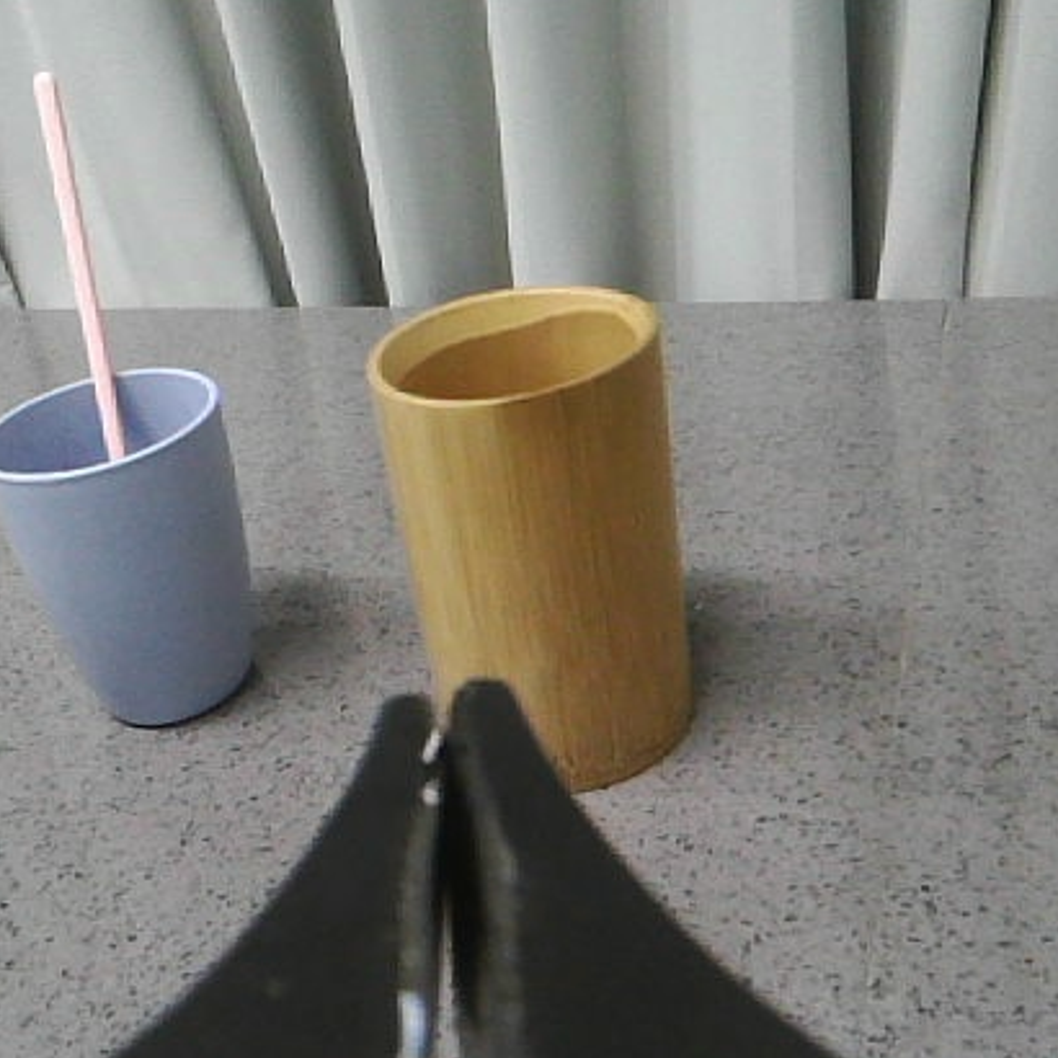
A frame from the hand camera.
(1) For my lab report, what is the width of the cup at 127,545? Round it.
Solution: 7cm
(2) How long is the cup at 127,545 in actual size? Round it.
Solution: 12cm
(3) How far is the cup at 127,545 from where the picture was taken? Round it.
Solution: 39cm
